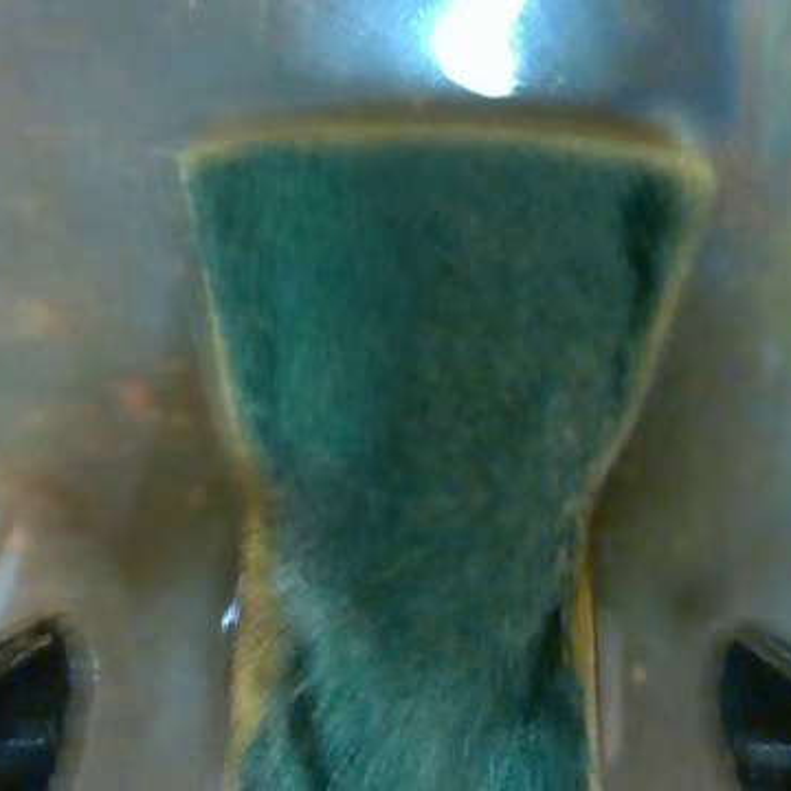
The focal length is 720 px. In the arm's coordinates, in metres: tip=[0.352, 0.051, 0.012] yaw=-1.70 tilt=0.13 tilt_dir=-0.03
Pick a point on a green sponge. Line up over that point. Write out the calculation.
Green sponge: pixel (422, 440)
Going straight down, the gripper lands at: (392, 654)
Error right in the picture ~ 0.004 m
Error up in the picture ~ 0.033 m
Picture right, in the arm's axes = (cos(yaw), sin(yaw)) = (cos(-1.70), sin(-1.70)) = (-0.129, -0.992)
Picture up, in the arm's axes = (-sin(yaw), cos(yaw)) = (0.992, -0.129)
Move = error right * picture right + error up * picture up = 0.004 * (-0.129, -0.992) + 0.033 * (0.992, -0.129) = (0.032, -0.008) m
Target = tip + move = (0.352, 0.051) + (0.032, -0.008) = (0.384, 0.043) m
Length of the move = sqrt(0.032**2 + (-0.008)**2) = 0.033 m
Already lined up (within 0.02 m)? 0.033 >= 0.02, so no
